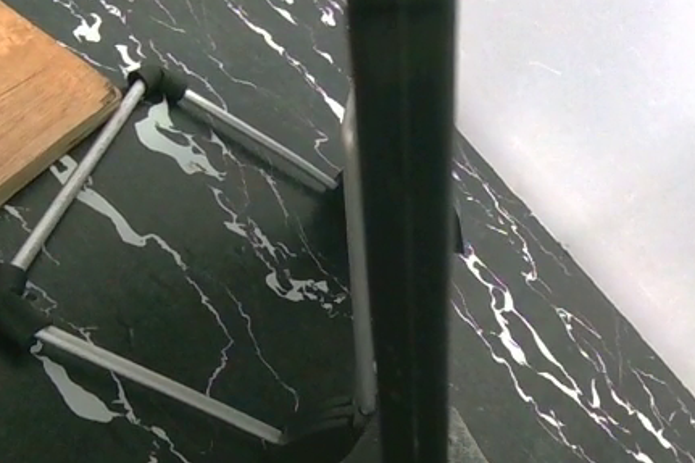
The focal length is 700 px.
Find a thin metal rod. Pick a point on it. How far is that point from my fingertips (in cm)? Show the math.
Where the fingertips would meet: pixel (418, 421), depth ≈ 14.9 cm
Thin metal rod: pixel (55, 337), depth ≈ 20.6 cm
Forward = object depth - fingertip depth = 20.6 - 14.9 = 5.7 cm
Right of the fingertips ≈ -10.9 cm
Down from the fingertips ≈ -1.8 cm
Distance = √(forward² + right² + down²) = √(5.7² + (-10.9)² + (-1.8)²) = 12.4 cm
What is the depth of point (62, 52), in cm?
25.9
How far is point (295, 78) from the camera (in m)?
0.39
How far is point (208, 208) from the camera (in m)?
0.28
